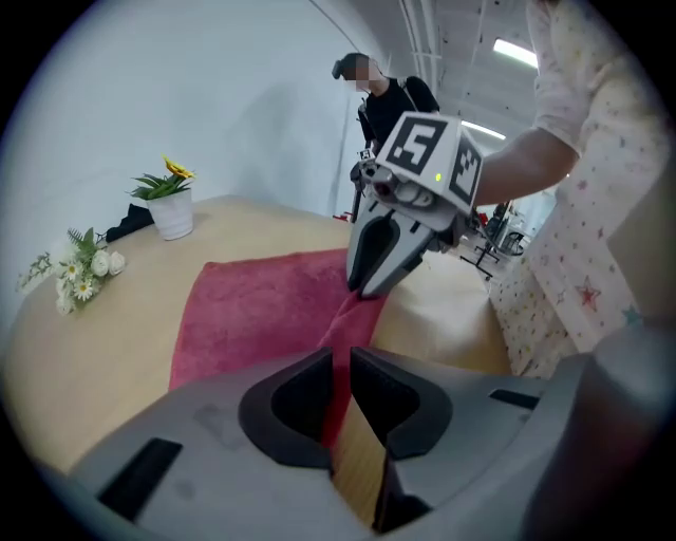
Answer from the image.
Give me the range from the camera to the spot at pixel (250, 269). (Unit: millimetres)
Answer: I'd say 200 mm.
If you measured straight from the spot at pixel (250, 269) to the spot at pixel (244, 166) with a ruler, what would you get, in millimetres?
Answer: They're about 780 mm apart.
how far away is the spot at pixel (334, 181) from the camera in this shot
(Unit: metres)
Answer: 1.389 m, roughly.
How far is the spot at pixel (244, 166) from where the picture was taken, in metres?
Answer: I'd say 0.648 m.
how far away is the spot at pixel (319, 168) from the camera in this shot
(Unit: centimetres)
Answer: It's roughly 114.7 cm from the lens.
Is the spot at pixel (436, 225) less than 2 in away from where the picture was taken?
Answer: No
